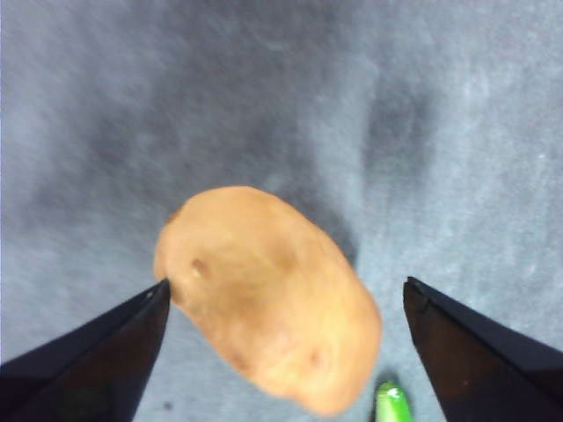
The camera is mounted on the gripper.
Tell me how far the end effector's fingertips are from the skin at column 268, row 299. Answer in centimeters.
1.0 centimeters

